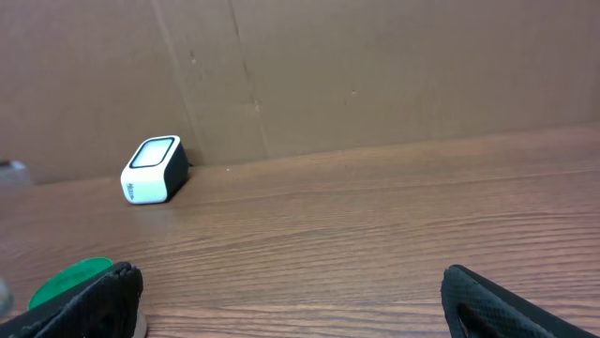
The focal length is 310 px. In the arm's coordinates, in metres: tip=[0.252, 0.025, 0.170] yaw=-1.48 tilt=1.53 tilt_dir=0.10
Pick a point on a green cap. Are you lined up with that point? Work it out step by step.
Green cap: at (84, 268)
Going straight down, the gripper lands: below the image
Offset right in the image ≈ -0.219 m
Offset up in the image ≈ 0.137 m
Image right, in the arm's axes = (cos(yaw), sin(yaw)) = (cos(-1.48), sin(-1.48)) = (0.091, -0.996)
Image up, in the arm's axes = (-sin(yaw), cos(yaw)) = (0.996, 0.091)
Move = offset right × image right + offset up × image up = -0.219 × (0.091, -0.996) + 0.137 × (0.996, 0.091) = (0.117, 0.231) m
Target = tip + move = (0.252, 0.025) + (0.117, 0.231) = (0.369, 0.256) m
Length of the move = √(0.117² + 0.231²) = 0.259 m
Lined up (within 0.02 m)? 0.259 ≥ 0.02, so no
